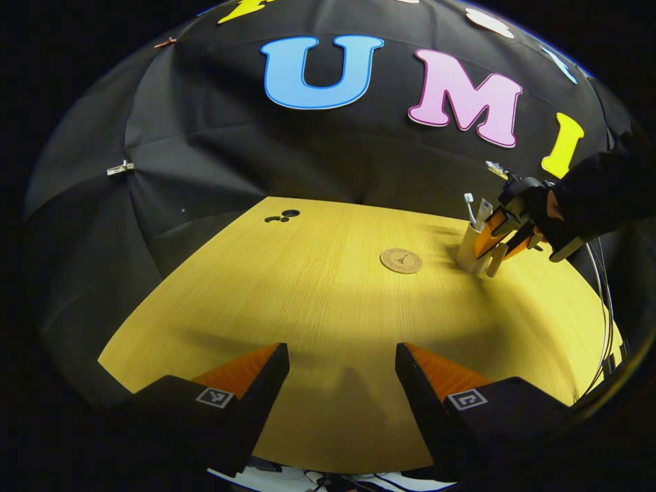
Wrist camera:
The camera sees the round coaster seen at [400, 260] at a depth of 416 mm.
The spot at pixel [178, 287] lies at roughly 319 mm from the camera.
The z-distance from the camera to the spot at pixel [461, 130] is 457 mm.
